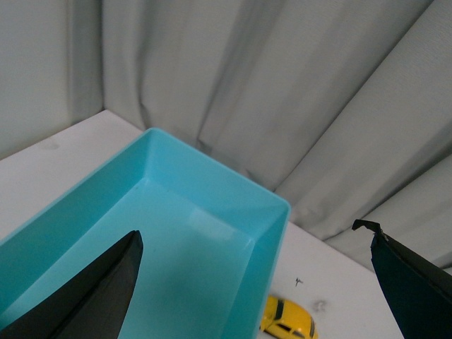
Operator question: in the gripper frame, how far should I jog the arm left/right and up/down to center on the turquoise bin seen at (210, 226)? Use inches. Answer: left by 1.3 inches / down by 8.9 inches
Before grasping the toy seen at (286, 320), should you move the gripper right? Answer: yes
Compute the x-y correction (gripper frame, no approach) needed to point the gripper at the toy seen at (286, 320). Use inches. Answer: right by 2.6 inches / down by 10.2 inches
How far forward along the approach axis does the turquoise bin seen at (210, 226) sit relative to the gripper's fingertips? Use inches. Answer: 10.5 inches
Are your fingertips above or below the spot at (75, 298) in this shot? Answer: above
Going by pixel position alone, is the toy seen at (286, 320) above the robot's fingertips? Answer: no
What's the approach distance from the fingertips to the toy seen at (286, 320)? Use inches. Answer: 5.1 inches
